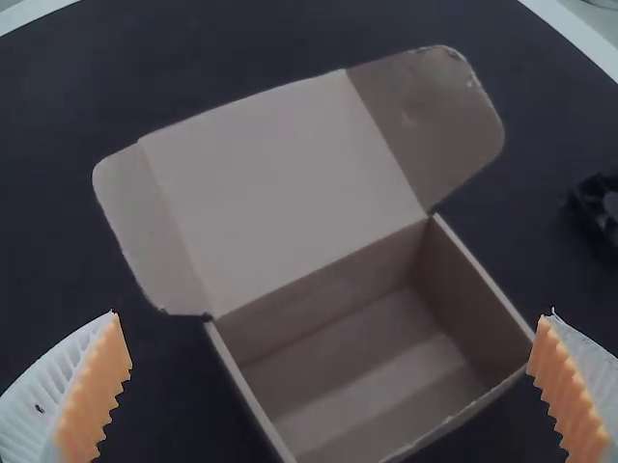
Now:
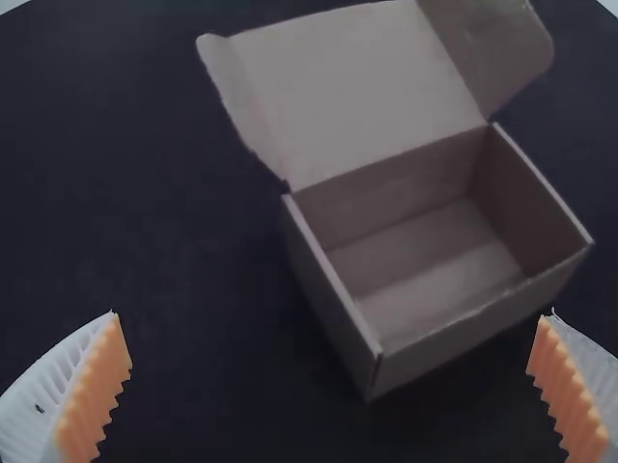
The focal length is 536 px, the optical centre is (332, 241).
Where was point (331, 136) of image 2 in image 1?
[253, 252]
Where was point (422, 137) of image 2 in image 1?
[354, 242]
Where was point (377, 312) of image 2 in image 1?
[314, 420]
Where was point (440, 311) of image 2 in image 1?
[381, 415]
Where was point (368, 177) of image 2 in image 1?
[296, 290]
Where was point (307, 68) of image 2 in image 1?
[224, 171]
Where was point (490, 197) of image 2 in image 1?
[432, 289]
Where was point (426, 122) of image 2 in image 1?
[358, 225]
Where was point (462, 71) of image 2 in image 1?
[398, 158]
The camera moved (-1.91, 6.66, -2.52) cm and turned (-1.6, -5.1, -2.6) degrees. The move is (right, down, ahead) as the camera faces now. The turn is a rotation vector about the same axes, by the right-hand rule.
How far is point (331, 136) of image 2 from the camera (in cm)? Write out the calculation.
Same point in image 1: (253, 252)
Lens distortion: small
Corrected for the turn = (253, 252) rotated by (1.6, 5.1, 2.6) degrees = (301, 235)
Parallax in y = 235 - 136 = 99 px
Pixels from centre = 235 - 241 = -6 px
Depth = (focal length * move down - pixels from centre * move ahead) / parallax = (536 * 6.66 - (-6) * (-2.52)) / 99 = (3569.76 - 15.12) / 99 = 3554.64 / 99 = 35.9 cm
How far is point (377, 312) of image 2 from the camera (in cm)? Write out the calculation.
Same point in image 1: (314, 420)
Lens distortion: too large to triangulate
Depth by eye ~ 39.7 cm
